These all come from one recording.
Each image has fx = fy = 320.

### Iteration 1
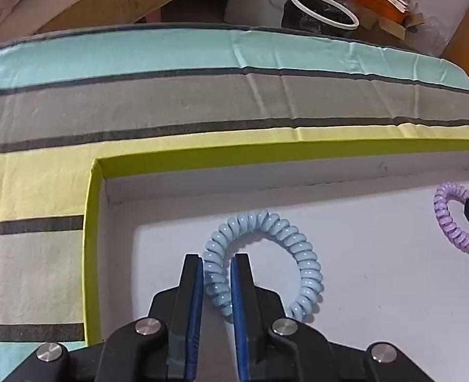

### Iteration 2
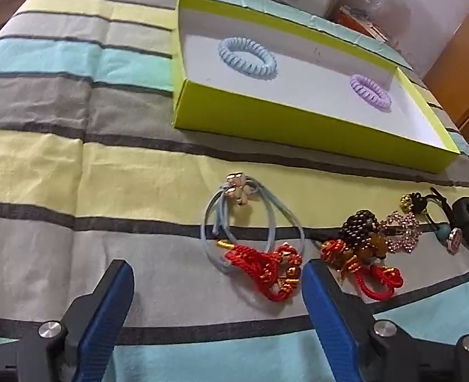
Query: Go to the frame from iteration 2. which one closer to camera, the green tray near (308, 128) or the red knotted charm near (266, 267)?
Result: Should be the red knotted charm.

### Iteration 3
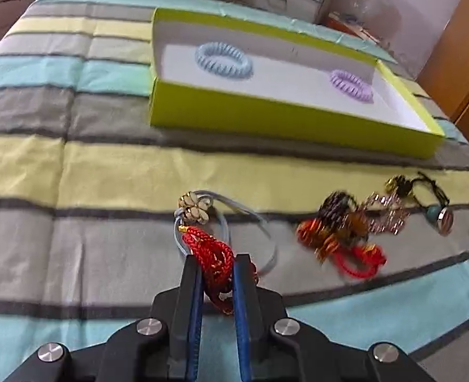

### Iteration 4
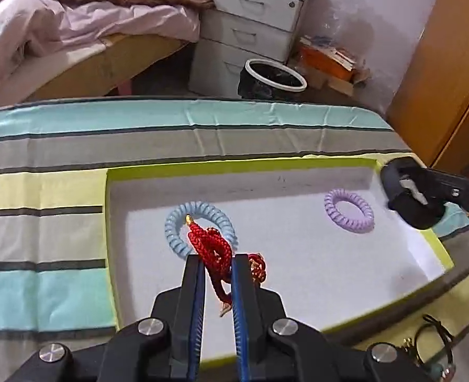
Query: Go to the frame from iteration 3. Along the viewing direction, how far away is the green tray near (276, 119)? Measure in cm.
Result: 21.5 centimetres from the camera.

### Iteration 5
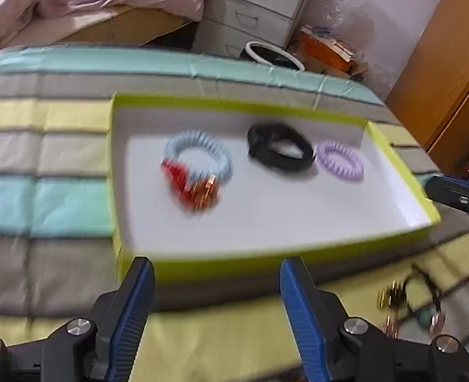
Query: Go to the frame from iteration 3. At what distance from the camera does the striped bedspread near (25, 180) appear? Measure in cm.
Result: Depth: 14.2 centimetres.

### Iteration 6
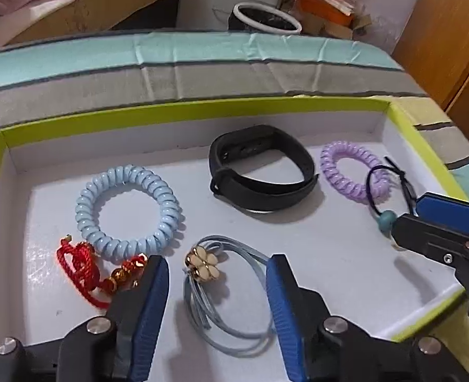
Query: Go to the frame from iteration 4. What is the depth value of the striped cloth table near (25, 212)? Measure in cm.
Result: It's roughly 21.6 centimetres from the lens.
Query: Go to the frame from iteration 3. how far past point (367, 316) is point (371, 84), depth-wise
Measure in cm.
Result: Point (371, 84) sits 21.9 centimetres further back.
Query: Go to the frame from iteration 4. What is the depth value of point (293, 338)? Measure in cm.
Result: It's about 7.5 centimetres away.
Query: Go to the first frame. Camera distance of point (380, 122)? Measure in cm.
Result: Close to 22.5 centimetres.
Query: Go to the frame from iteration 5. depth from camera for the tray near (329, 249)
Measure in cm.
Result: It's 20.3 centimetres away.
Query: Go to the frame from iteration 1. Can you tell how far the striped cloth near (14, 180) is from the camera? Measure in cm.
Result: Estimated at 14.1 centimetres.
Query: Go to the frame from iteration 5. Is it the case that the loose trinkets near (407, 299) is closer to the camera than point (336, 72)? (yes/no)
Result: Yes.
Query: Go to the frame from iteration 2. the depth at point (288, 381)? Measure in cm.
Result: It's roughly 12.5 centimetres from the lens.
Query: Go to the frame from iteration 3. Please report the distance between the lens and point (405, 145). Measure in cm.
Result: It's roughly 26.8 centimetres from the lens.
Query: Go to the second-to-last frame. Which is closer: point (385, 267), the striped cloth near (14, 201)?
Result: The striped cloth near (14, 201), by the look of it.
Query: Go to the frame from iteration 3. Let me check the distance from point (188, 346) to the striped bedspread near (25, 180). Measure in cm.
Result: Around 12.7 centimetres, point to point.
